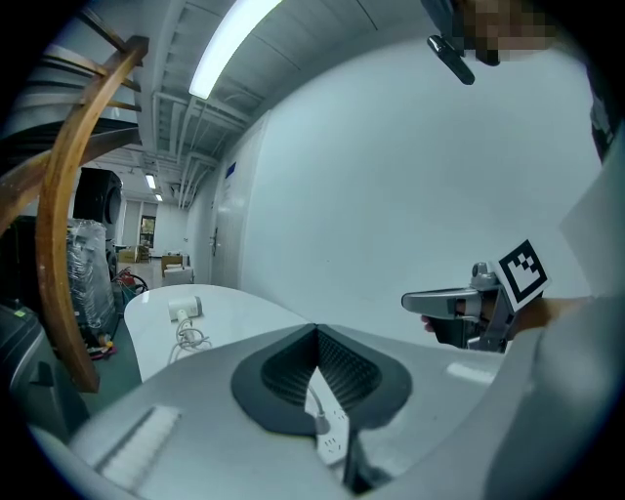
Can you tell me whether point (x=328, y=150) or point (x=360, y=124) is closer to the camera?
Answer:
point (x=360, y=124)
Can you tell me whether point (x=440, y=188) or point (x=187, y=259) is closer to the camera?
Answer:
point (x=440, y=188)
Can you tell me whether point (x=252, y=309) or point (x=383, y=147) is closer to the camera?
Answer:
point (x=383, y=147)
the depth at point (x=179, y=226)? Measure in cm. Digits only.
Answer:
344.4
Any idea how far point (x=360, y=124) is from point (x=328, y=150)? Measure in cm. Digits only.
Answer:
15.9
how far apart point (x=252, y=309) and point (x=187, y=259)
Measure in cm. Digits only.
Answer:
408.6
